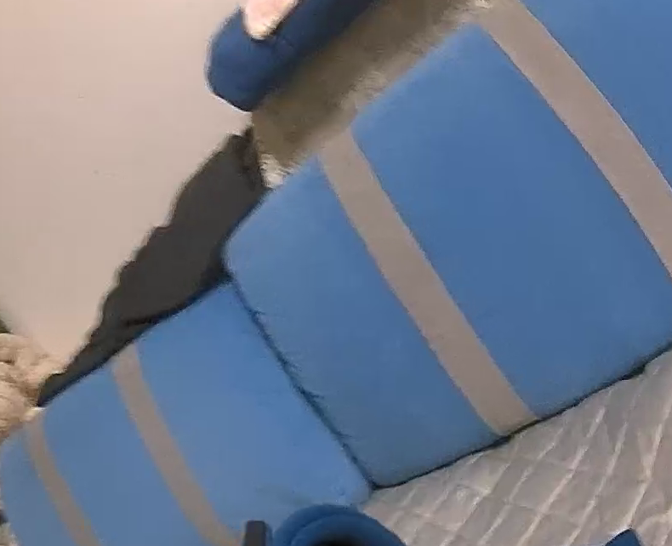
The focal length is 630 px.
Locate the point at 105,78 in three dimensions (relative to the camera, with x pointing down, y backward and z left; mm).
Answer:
(-336, -975, 372)

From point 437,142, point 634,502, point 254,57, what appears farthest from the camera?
point 254,57

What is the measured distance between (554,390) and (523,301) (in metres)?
0.091

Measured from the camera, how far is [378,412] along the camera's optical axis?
2.116 feet

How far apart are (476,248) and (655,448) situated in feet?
0.762

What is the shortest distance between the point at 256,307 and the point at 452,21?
1.248 ft

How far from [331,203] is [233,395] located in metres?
0.255

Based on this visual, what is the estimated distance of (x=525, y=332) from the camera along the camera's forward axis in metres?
0.557

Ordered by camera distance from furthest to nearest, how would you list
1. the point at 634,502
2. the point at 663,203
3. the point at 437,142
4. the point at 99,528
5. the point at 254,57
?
the point at 99,528, the point at 254,57, the point at 437,142, the point at 663,203, the point at 634,502

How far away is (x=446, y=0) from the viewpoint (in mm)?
631

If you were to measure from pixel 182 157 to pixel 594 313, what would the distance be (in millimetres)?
708

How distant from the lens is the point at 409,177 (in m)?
0.581

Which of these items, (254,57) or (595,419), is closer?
(595,419)

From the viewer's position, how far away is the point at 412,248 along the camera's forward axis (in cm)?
58.8

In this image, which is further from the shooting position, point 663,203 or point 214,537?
point 214,537

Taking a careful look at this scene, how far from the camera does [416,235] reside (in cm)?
58.4

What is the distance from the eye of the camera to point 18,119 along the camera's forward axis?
104.2 cm

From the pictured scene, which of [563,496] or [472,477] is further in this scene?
[472,477]

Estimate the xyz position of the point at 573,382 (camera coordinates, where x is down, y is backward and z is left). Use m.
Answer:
(0.094, -0.552, -0.221)

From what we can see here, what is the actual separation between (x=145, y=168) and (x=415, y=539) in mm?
747

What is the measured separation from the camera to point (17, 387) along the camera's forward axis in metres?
1.124

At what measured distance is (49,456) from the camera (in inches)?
32.52

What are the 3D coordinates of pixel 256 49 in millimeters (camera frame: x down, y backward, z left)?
(-241, -645, 79)
